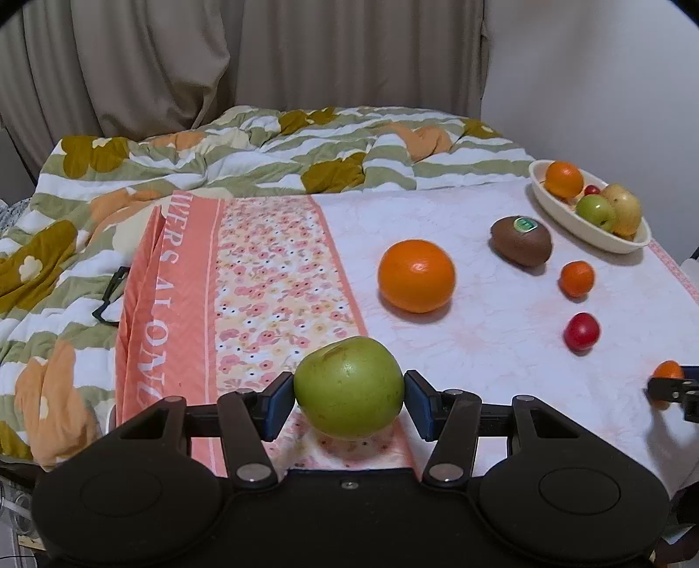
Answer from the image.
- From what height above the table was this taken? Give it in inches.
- approx. 7.3 in
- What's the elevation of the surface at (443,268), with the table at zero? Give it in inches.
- approx. 1.4 in
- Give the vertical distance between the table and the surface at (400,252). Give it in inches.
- approx. 1.5 in
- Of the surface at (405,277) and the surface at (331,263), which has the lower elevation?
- the surface at (331,263)
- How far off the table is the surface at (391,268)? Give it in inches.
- approx. 1.3 in
